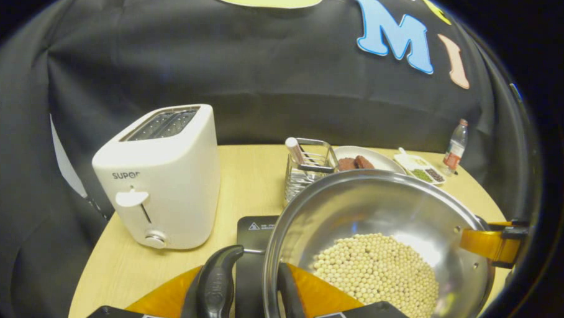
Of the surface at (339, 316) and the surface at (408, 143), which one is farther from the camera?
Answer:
Given the surface at (408, 143) and the surface at (339, 316), the farther one from the lens is the surface at (408, 143).
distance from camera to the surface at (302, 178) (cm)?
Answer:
Seen from the camera, the surface at (302, 178) lies at a depth of 31.5 cm.
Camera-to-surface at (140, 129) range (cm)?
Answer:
The distance from the camera to the surface at (140, 129) is 22.3 cm.
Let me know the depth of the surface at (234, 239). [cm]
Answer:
The distance between the lens and the surface at (234, 239) is 27.0 cm.
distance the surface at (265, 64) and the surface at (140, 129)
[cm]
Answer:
Going straight from the surface at (265, 64) to the surface at (140, 129) covers 34.7 cm.
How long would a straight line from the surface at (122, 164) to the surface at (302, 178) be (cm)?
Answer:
Measured in 3D, the distance from the surface at (122, 164) to the surface at (302, 178) is 25.3 cm.
